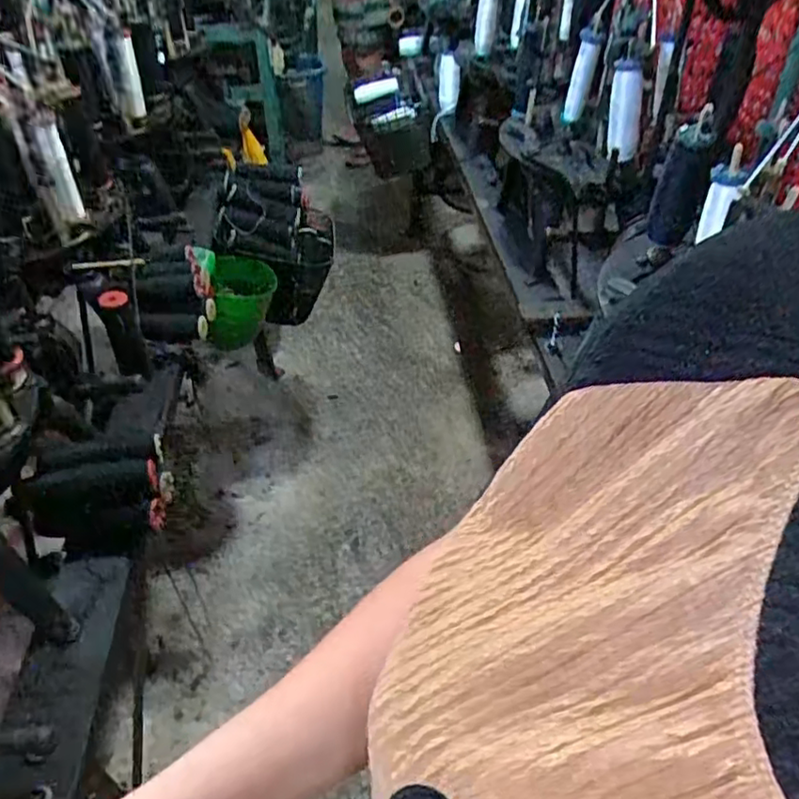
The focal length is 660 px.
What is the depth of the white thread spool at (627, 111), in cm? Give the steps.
Endpoints: (628, 59), (620, 162)
Physical size ≈ 16.6 cm
Size in the image = √((628 − 620)² + (162 − 59)²) = 103 px
Distance from the camera = focal length × physical size / size in the image = 660 × 16.6 / 103 = 106.4 cm
